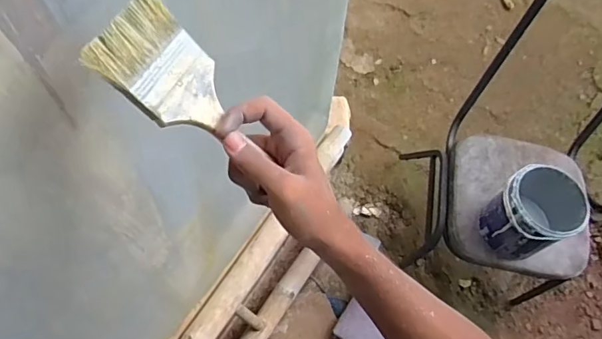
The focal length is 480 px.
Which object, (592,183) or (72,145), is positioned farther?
(592,183)

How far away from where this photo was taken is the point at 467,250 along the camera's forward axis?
127.2 cm

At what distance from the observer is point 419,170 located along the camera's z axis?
183.1 centimetres

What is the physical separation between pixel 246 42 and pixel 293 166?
0.996ft

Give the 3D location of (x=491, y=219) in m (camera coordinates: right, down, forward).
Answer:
(0.493, 0.130, 1.231)

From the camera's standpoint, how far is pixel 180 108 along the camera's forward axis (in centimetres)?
35.7

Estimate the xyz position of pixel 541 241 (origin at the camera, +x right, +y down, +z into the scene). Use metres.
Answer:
(0.567, 0.170, 1.120)

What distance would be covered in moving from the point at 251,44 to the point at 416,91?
4.757 ft

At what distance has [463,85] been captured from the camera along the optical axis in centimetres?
206.8

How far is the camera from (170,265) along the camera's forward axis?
80.2cm

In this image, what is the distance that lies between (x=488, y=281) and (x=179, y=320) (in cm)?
110.5

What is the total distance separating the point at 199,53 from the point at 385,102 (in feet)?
5.369

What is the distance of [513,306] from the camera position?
1644mm

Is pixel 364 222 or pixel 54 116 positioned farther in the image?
pixel 364 222

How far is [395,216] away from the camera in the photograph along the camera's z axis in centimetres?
173.6

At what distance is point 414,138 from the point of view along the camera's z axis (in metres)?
1.907

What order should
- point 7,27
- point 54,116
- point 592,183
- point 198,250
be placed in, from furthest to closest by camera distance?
point 592,183 > point 198,250 > point 54,116 > point 7,27

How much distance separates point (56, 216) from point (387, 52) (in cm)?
176.3

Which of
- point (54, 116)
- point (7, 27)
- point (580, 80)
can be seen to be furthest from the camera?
point (580, 80)

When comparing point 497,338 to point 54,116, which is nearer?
point 54,116

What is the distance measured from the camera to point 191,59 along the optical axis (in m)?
0.366

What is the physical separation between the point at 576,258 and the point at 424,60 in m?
1.078

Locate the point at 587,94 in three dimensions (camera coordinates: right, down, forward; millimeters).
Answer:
(1171, -305, 1988)
